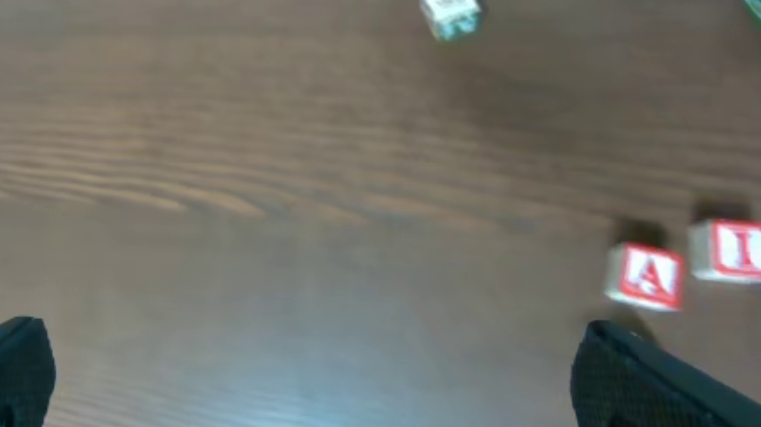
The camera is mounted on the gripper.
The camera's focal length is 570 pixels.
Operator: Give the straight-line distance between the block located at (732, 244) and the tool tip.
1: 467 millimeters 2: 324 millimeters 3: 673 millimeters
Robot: 2
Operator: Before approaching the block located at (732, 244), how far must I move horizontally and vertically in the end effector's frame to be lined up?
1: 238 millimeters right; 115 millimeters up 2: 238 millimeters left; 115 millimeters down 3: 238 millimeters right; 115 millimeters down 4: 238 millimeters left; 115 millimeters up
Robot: 3
